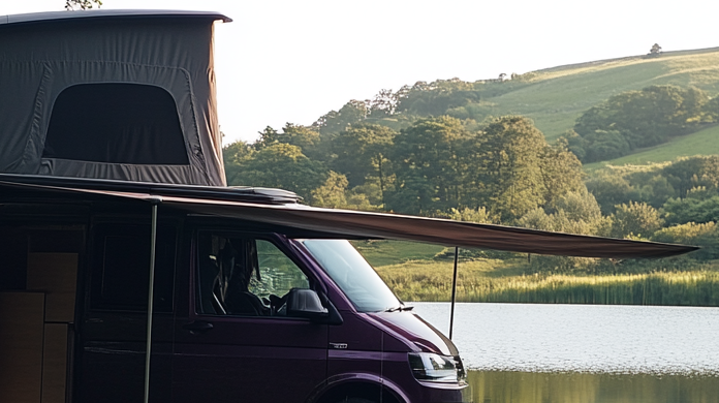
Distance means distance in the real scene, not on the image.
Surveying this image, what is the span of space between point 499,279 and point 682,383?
2928 centimetres

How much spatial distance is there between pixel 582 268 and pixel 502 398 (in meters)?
34.0

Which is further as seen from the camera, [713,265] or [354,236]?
[713,265]

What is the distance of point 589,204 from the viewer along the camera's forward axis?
6879cm

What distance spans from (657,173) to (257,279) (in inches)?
2857

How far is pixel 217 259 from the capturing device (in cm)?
882

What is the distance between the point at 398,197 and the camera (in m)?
71.6

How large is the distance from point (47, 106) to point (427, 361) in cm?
404

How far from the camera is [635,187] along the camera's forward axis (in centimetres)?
7607

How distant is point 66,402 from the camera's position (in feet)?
29.6

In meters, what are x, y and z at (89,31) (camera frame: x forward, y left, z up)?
(9.96, 2.38, 1.49)

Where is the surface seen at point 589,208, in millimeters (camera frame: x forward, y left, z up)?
(68077, -13617, -438)

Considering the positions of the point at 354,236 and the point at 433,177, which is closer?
the point at 354,236

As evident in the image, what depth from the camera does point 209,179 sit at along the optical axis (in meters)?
10.5

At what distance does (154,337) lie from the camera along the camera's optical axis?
8496mm

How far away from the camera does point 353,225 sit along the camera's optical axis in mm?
7575

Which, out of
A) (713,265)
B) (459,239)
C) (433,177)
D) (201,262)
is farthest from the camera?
(433,177)

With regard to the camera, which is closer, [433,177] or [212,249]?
[212,249]

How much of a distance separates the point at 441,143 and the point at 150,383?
65332mm

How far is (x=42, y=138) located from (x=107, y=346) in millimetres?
2394

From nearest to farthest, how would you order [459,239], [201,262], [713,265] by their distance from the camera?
[459,239], [201,262], [713,265]

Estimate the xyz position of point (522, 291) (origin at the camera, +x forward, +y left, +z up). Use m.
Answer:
(44.29, -6.31, -3.53)

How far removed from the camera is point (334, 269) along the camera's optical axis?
9171mm
